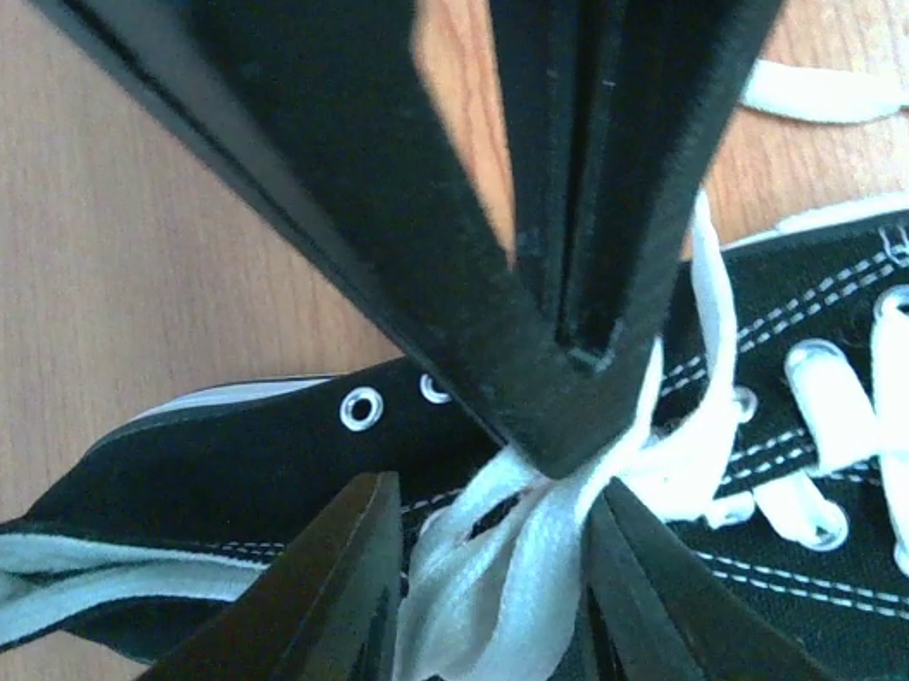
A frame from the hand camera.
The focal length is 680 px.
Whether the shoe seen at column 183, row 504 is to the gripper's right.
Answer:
no
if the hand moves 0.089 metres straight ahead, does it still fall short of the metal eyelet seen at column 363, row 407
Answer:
no
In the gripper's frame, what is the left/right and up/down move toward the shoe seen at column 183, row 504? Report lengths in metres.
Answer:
Move 0.062 metres left and 0.028 metres down.
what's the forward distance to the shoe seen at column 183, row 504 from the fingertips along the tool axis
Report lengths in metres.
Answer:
Close to 0.031 metres.
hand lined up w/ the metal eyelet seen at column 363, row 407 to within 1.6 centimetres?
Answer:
no
